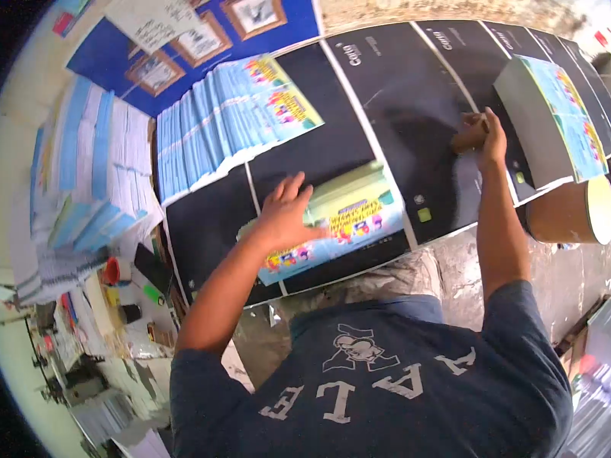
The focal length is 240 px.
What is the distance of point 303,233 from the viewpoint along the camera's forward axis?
0.383 meters

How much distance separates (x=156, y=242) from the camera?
53.1cm

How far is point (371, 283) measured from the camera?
0.481 m

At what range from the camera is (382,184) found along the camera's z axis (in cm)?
40.1

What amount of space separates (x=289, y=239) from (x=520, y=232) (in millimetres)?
380

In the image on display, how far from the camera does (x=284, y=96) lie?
48.7cm

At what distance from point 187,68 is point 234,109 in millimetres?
225

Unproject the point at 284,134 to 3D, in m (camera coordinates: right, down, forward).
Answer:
(-0.047, -0.198, 0.471)

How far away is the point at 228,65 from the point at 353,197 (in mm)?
497

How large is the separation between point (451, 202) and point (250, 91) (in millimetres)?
525

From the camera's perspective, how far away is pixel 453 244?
1081mm

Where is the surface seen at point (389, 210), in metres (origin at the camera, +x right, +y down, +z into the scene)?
(0.155, -0.035, 0.416)

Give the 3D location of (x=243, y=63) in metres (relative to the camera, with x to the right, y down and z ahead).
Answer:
(-0.181, -0.439, 0.503)

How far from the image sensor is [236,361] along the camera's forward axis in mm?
1331

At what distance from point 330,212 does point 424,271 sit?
244mm

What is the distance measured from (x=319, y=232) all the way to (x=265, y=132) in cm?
25.0

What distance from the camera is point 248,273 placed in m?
0.338

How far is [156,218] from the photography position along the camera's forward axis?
0.536 metres
